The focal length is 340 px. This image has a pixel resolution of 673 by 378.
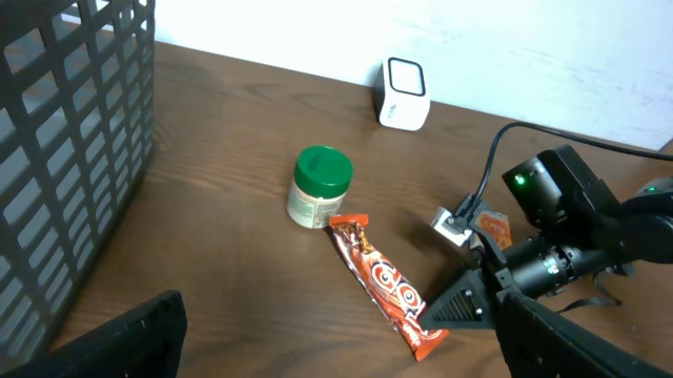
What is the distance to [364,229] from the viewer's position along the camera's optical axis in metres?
0.449

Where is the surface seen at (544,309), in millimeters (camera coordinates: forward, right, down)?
(77, 47, 27)

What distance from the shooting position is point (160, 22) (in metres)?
0.597

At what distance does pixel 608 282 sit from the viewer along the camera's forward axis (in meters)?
0.505

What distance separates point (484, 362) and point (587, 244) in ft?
0.541

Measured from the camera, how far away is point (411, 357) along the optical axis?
352mm

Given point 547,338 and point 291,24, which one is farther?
point 291,24

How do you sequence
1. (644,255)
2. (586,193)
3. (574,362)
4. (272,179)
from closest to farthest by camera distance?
(574,362) < (644,255) < (586,193) < (272,179)

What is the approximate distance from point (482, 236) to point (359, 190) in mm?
193

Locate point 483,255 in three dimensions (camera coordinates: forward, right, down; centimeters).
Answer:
(35.1, 14.8, 6.8)

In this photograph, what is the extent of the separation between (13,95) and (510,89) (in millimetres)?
791

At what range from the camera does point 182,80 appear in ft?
1.817

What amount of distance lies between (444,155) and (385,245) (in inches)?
9.87

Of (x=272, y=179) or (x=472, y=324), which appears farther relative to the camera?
(x=272, y=179)

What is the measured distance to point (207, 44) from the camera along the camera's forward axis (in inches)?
24.68

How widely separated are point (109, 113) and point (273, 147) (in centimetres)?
25.9

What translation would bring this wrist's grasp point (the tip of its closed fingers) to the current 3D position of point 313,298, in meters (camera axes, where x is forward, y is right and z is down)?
(0.270, -0.027, 0.083)

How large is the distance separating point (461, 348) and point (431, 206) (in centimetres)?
20.5

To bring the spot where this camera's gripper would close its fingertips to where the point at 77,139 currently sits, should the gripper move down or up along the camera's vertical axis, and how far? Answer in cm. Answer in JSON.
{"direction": "up", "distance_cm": 6.7}

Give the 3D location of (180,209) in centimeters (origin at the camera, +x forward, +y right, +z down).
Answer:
(39.2, -18.4, 2.3)

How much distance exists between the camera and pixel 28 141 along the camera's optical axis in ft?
0.573

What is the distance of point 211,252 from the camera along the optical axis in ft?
1.208

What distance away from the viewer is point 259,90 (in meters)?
0.591

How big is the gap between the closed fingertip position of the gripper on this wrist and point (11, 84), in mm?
179

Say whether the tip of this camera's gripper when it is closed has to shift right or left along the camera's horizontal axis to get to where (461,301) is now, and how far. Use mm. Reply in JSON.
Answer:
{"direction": "right", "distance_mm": 125}

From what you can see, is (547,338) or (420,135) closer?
(547,338)

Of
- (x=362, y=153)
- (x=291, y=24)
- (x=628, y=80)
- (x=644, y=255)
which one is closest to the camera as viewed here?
(x=644, y=255)
